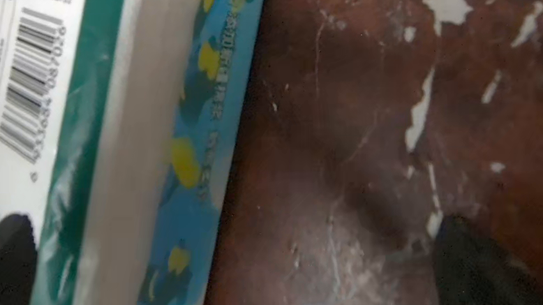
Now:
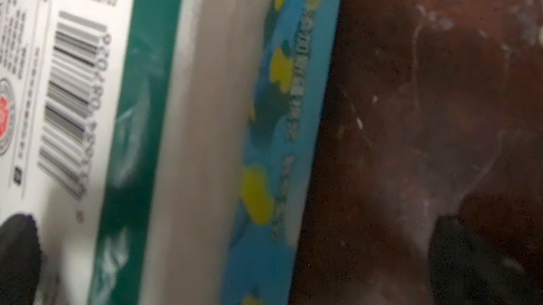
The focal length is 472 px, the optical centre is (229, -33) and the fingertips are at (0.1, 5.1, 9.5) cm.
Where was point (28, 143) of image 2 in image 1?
out of view
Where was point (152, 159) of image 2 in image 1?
[96, 129]
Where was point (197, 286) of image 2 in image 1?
[133, 232]
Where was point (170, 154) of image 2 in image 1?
[111, 125]
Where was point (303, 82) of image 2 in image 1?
[227, 71]
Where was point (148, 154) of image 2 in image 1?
[93, 125]
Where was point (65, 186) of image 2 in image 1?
[22, 154]
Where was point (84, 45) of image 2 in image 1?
[43, 36]
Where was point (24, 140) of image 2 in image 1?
out of view
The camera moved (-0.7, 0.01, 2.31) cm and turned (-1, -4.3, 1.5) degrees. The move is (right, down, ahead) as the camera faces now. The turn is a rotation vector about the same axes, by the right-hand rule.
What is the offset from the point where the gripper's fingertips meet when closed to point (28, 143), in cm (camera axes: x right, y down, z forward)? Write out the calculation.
Match in image 1: out of view, so can't triangulate
Depth ≈ 10.7 cm
Right of the camera ≈ -4.5 cm
Down from the camera ≈ 3.7 cm
From the fingertips = (right, down, depth) − fingertips = (-4.5, 3.7, 10.7) − (0.1, 5.1, 9.5) = (-4.6, -1.4, 1.2) cm
Is that point where the fingertips would close? no
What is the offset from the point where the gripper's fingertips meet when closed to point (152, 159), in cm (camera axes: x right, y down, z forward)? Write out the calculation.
Match in image 1: (96, 129)
Lens distortion: small
Without the rotation = (96, 129) rotated by (1, 4.3, -1.5) degrees = (138, 120)
Disparity in y = 120 − 159 = -39 px
Pixels from centre = 120 − (-33) = 153 px
Depth = (focal length × move down − pixels from centre × move ahead) / disparity = (472 × 0.01 − 153 × 2.31) / (-39) = (4.72 − 353.43) / (-39) = -348.71 / (-39) = 8.9 cm
Right of the camera ≈ -1.5 cm
Down from the camera ≈ 3.4 cm
From the fingertips = (right, down, depth) − fingertips = (-1.5, 3.4, 8.9) − (0.1, 5.1, 9.5) = (-1.6, -1.7, -0.6) cm
Is that point where the fingertips would close? maybe
